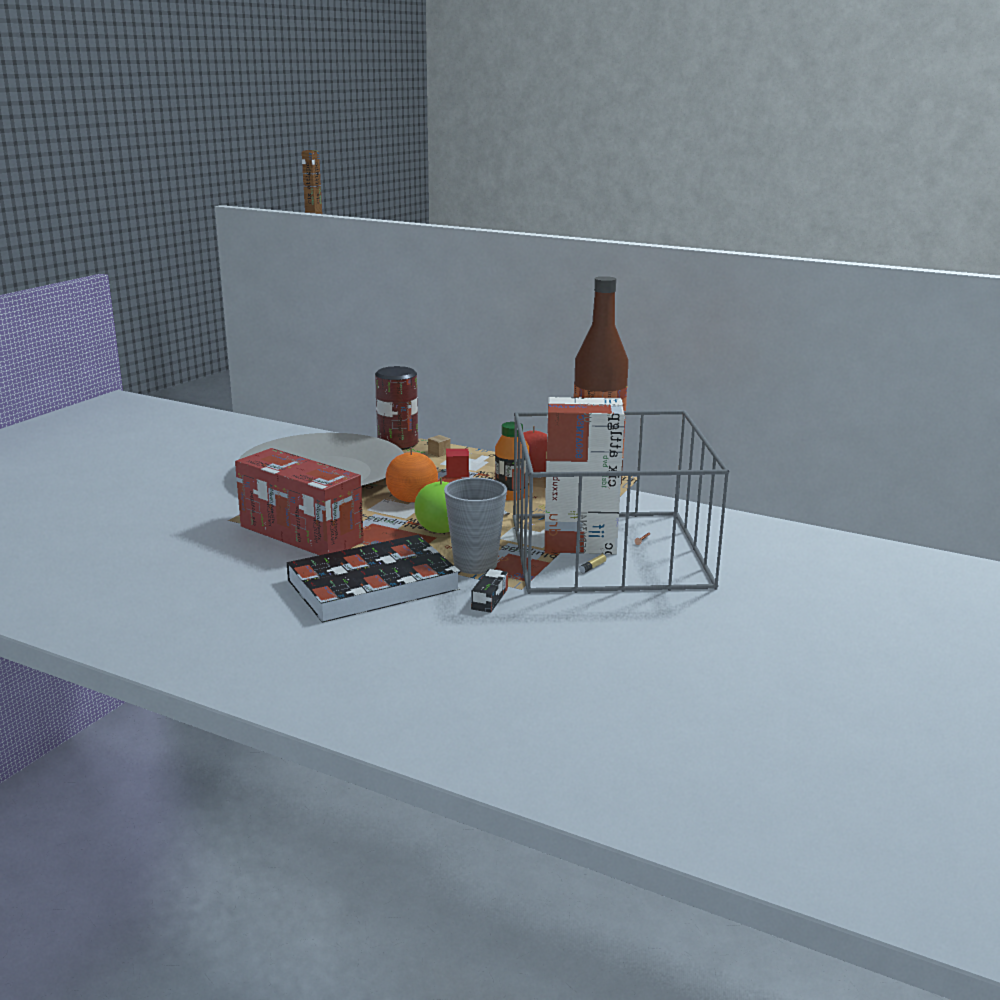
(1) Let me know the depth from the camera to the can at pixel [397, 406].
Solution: 1.7 m
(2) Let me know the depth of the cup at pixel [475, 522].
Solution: 1.3 m
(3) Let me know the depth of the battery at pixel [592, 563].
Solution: 1.3 m
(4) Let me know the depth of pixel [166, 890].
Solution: 1.7 m
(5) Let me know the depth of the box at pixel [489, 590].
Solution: 1.2 m
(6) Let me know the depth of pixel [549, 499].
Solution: 1.4 m
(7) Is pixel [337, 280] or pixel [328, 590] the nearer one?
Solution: pixel [328, 590]
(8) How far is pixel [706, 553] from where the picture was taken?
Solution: 1.3 m
